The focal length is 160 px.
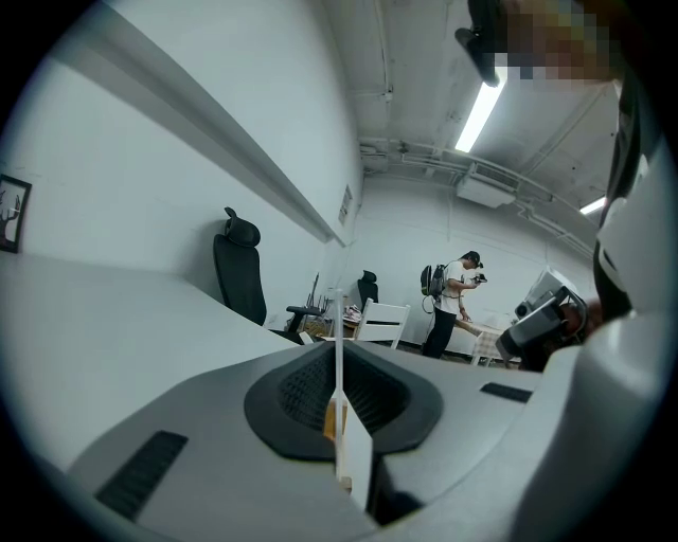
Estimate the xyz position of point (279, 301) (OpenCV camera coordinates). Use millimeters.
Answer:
(-536, 303, 1428)

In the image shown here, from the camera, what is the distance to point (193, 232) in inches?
23.24

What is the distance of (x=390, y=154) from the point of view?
7.060ft

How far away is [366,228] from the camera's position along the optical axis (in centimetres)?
272.5

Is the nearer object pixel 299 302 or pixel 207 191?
pixel 207 191

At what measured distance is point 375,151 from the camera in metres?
2.164

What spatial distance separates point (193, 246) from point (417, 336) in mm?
2961

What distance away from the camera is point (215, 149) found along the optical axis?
1.836ft

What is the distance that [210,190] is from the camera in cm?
61.6

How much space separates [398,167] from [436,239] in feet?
4.862

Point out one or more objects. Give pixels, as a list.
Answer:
- ceiling tube [482, 107]

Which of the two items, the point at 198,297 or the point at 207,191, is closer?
the point at 198,297

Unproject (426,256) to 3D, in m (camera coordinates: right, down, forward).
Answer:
(1.494, -0.201, 2.454)

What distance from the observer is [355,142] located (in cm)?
191.9

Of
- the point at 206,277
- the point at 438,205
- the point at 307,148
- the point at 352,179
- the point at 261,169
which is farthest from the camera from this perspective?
the point at 438,205

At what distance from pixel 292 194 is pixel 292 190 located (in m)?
0.070

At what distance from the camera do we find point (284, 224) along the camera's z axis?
4.134 feet

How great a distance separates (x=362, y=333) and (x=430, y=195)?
9.318 feet
